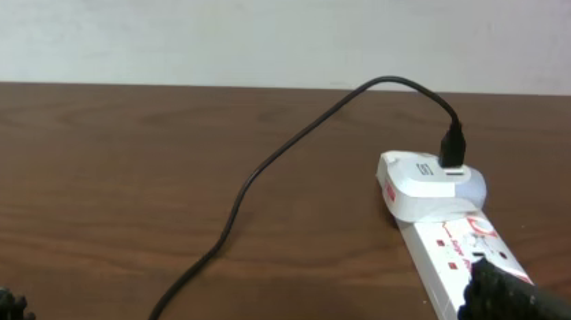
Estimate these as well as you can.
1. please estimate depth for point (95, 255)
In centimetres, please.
Its depth is about 32.6 centimetres.
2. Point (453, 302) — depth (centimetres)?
28.9 centimetres.
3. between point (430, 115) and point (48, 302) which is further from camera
Point (430, 115) is deeper.
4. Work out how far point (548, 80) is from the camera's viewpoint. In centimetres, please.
About 64.3 centimetres from the camera.
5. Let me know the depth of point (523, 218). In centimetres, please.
The camera is 41.0 centimetres from point (523, 218).
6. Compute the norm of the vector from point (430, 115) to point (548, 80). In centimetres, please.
Estimated: 19.3 centimetres.
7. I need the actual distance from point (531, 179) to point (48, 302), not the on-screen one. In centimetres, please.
My estimate is 44.5 centimetres.
